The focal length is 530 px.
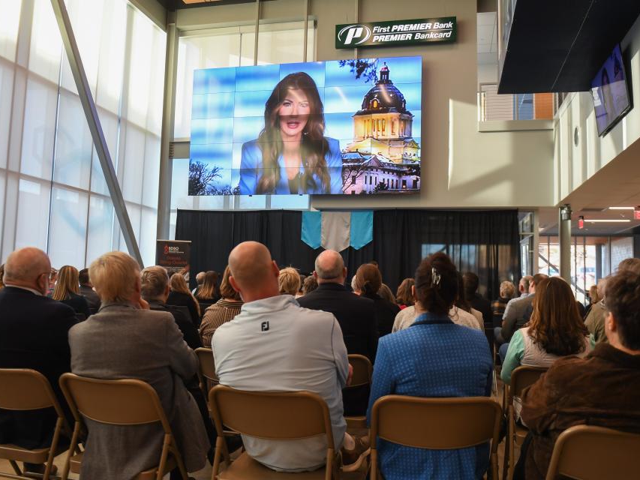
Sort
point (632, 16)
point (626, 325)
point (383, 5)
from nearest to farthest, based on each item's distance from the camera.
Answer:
point (626, 325) < point (632, 16) < point (383, 5)

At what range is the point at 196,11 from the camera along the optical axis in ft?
38.9

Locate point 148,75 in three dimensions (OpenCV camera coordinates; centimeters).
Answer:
(-372, -358, 1133)

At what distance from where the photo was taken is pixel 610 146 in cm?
626

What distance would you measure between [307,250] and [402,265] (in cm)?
192

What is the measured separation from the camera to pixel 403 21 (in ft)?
34.0

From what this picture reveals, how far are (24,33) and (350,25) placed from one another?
19.5 feet

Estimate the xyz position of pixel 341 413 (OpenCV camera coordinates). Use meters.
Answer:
(0.08, 0.68, 2.07)

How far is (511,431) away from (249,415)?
146 cm

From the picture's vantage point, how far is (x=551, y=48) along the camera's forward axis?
5958 mm

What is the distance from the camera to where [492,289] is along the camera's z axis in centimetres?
998

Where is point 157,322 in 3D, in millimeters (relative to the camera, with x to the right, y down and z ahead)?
(-659, 334, 2123)

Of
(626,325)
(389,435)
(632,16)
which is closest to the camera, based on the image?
(626,325)

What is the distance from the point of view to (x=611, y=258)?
16.1 meters

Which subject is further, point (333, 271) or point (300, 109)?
point (300, 109)

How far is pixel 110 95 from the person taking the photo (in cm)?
1000

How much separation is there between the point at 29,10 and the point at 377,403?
853 cm

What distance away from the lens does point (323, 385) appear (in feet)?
6.35

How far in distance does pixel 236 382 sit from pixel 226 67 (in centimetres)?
1035

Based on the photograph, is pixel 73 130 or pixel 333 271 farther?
pixel 73 130

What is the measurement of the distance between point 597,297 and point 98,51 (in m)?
9.05

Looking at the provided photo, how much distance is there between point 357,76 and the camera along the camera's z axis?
1015 cm

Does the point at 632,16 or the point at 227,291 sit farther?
the point at 632,16
